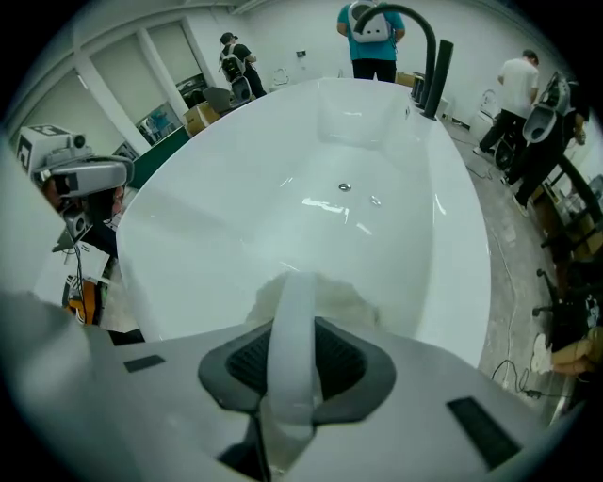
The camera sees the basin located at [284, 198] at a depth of 73.0 cm.
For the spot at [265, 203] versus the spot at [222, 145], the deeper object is the spot at [265, 203].
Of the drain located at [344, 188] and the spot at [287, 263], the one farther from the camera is the drain located at [344, 188].
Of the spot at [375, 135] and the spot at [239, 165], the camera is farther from the spot at [375, 135].
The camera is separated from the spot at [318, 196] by 70.6 cm.
